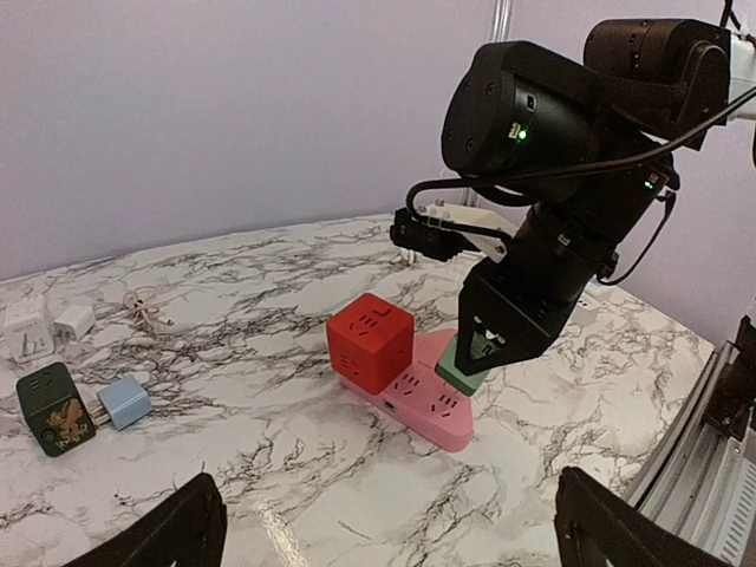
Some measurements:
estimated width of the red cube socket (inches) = 3.3
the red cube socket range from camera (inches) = 13.2
